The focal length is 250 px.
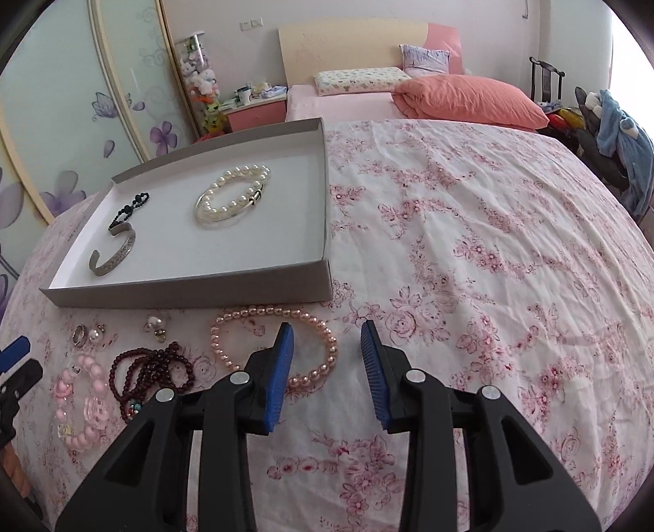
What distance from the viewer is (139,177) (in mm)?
273

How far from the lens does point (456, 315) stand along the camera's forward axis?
127mm

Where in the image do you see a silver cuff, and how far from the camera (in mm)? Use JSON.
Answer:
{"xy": [113, 254], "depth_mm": 199}

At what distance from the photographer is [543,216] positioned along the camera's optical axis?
0.549ft

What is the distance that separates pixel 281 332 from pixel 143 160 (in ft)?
5.589

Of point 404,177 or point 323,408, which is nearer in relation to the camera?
point 323,408

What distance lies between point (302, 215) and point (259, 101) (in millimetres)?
1804

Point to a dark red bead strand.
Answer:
[150,375]

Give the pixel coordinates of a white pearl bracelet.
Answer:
[233,194]

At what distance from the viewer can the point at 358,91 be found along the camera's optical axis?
1.360 metres

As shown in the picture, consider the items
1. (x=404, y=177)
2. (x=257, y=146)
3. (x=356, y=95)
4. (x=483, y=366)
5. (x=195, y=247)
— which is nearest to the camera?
(x=483, y=366)

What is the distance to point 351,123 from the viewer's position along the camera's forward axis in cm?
31.0

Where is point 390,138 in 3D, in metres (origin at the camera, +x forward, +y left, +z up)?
(0.270, -0.075, 0.152)

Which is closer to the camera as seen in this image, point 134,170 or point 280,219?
point 280,219

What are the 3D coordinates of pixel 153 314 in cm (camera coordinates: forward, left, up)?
(14.9, 12.3, -3.5)

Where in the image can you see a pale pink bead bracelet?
(82,399)

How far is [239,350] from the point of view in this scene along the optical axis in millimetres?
130

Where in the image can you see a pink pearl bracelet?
(332, 349)

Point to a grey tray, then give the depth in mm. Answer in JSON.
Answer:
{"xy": [188, 291], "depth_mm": 130}

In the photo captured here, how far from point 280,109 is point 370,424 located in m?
1.919

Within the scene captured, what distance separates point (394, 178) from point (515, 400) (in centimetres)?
19.6

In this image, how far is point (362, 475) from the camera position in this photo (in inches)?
3.31

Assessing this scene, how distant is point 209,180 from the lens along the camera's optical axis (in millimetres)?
248
